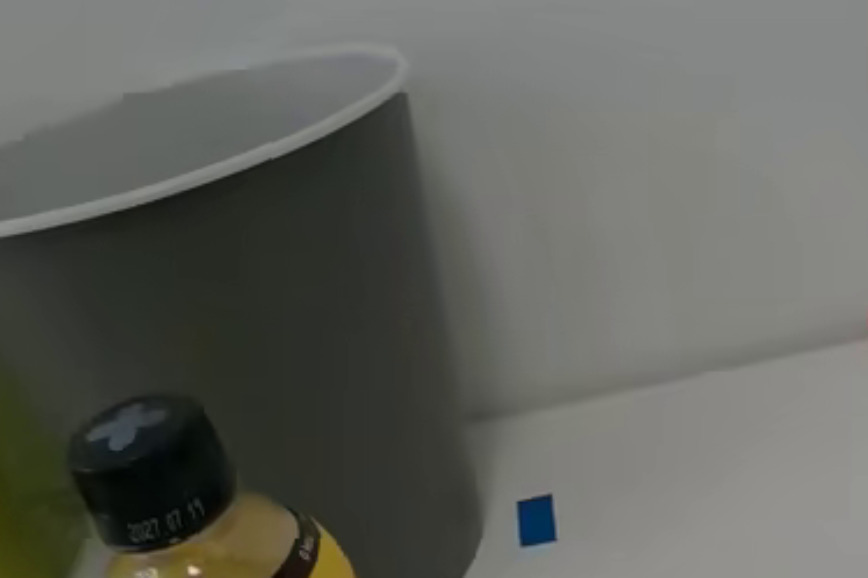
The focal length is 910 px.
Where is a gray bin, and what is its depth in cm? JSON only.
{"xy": [286, 254], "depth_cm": 30.7}
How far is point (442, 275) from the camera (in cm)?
49.5
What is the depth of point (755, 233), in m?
0.505
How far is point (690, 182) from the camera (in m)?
0.483
